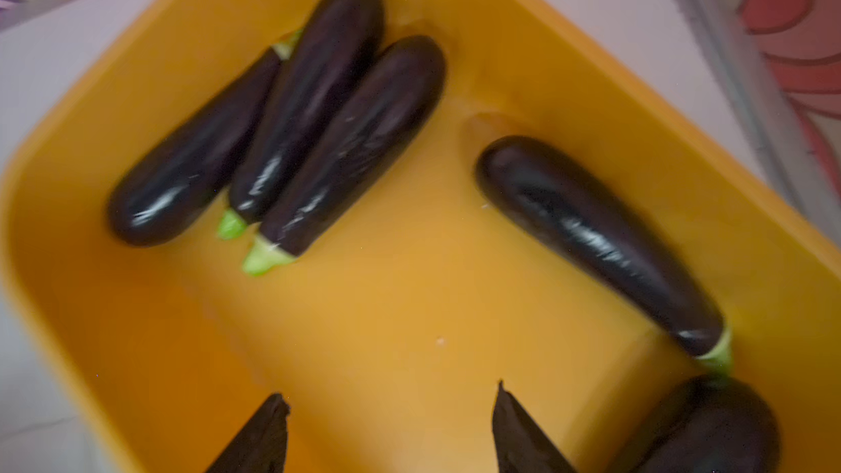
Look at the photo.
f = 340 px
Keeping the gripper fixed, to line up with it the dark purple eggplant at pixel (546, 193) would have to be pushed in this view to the left.
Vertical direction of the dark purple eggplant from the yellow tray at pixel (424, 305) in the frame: up
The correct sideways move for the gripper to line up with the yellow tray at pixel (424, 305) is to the right.
